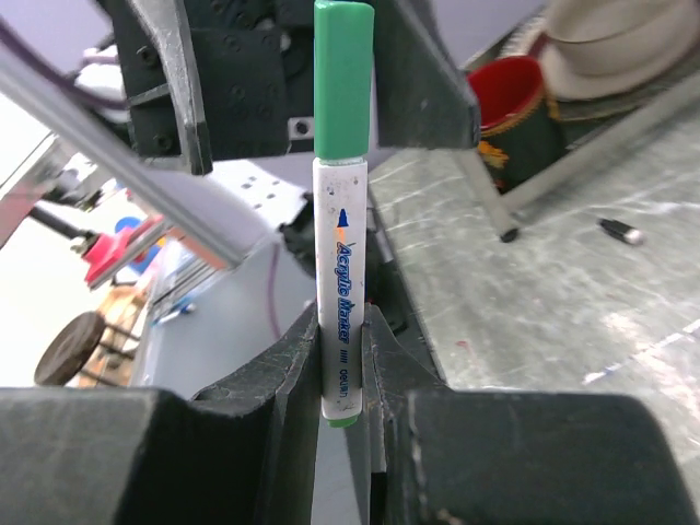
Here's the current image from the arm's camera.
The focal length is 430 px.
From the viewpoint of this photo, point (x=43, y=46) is 62 cm away.
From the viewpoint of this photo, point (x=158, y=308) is 96 cm away.
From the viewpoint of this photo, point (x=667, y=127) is 45 cm away.
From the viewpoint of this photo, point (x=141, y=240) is 127 cm away.
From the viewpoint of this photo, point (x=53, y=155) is 82 cm away.
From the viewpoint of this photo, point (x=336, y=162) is 10 cm away.
